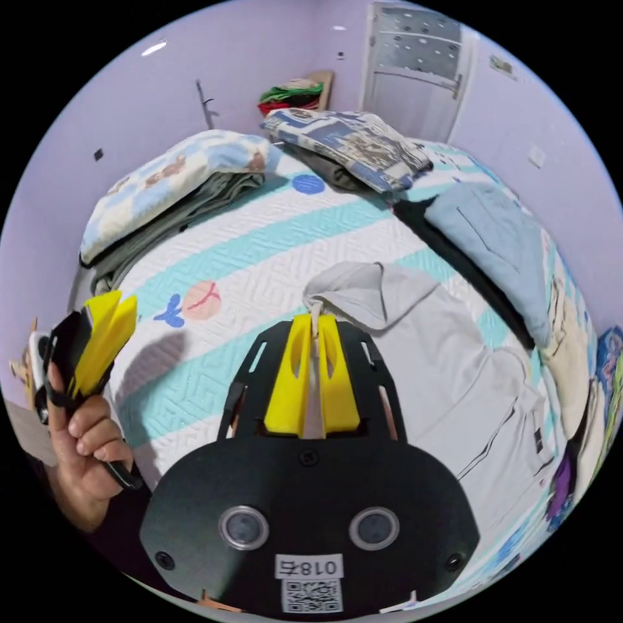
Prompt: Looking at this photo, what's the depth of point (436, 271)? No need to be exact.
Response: Around 212mm

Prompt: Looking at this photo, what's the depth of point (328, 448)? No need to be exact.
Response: Around 47mm

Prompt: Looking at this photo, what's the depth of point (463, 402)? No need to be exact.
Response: Around 144mm

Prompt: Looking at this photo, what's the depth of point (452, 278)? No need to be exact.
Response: Around 209mm

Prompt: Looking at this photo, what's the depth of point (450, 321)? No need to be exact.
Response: Around 183mm

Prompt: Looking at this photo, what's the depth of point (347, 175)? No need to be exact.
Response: Around 241mm

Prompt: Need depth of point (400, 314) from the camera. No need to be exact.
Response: Around 173mm

